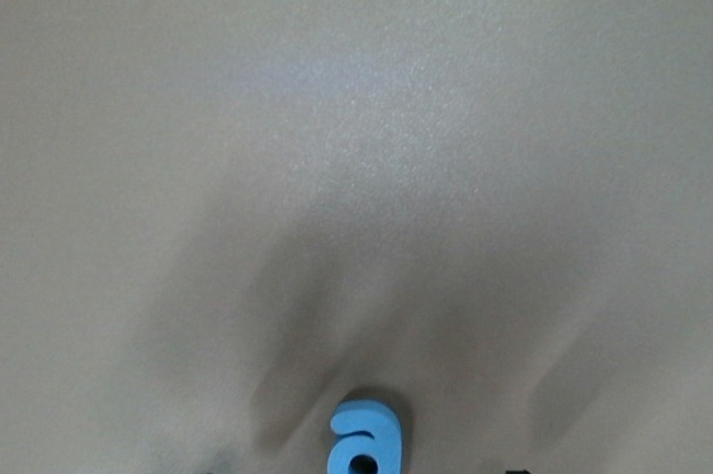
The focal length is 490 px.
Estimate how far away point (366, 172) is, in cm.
15.5
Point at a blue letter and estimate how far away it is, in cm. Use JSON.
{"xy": [367, 454], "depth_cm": 16.8}
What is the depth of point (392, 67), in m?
0.15
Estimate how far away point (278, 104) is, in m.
0.15
